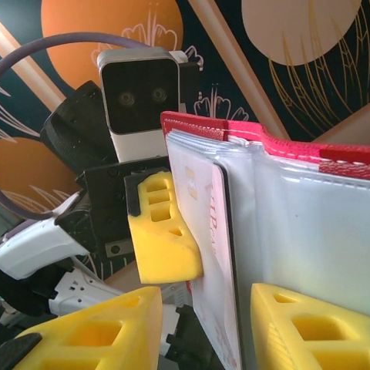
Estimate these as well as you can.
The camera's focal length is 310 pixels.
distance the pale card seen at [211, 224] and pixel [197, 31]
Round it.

59 centimeters

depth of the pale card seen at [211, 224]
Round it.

10 centimeters

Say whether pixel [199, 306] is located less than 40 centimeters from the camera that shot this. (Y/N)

Y

